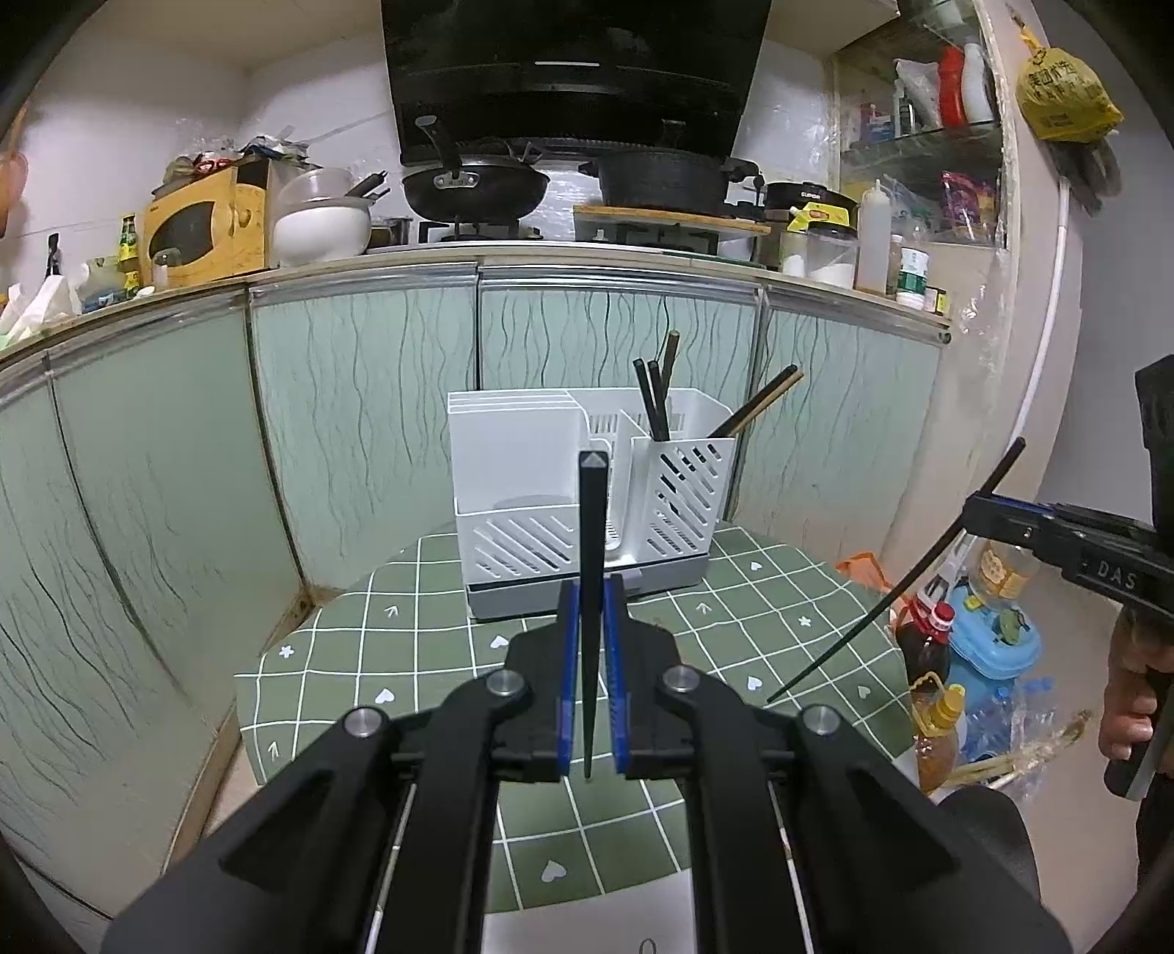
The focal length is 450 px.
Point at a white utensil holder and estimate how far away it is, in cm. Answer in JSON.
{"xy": [515, 442], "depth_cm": 34.6}
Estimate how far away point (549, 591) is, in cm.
38.7
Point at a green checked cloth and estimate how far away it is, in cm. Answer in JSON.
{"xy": [393, 643], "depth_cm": 34.6}
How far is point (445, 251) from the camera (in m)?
0.606
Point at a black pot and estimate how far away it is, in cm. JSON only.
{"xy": [674, 180], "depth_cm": 74.0}
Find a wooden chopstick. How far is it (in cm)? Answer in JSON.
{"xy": [789, 376], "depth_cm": 32.2}
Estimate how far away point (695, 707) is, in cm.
7.0
